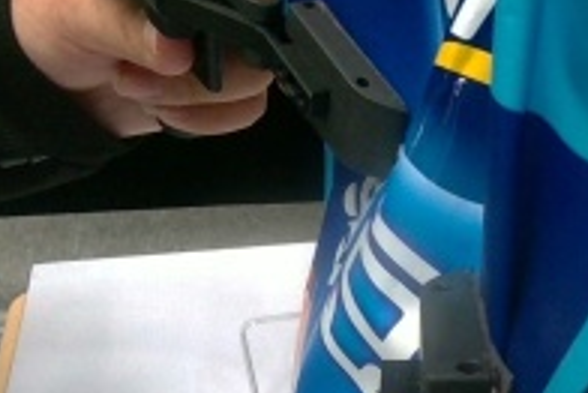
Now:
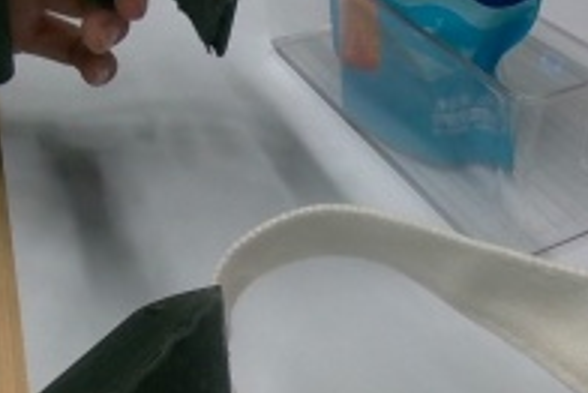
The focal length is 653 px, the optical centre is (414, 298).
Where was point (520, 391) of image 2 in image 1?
out of view
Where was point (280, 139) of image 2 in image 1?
out of view
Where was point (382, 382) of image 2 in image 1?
out of view
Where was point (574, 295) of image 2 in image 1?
out of view
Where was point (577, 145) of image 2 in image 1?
out of view
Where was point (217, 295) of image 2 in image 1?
on the gripper
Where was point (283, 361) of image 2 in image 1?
out of view
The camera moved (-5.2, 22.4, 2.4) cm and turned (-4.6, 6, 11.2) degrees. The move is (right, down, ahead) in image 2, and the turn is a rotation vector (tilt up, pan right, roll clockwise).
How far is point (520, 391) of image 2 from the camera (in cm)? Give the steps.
In image 1: out of view, so can't triangulate
Depth ≈ 22.6 cm
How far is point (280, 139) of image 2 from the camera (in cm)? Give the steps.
In image 1: out of view, so can't triangulate
Depth ≈ 34.2 cm
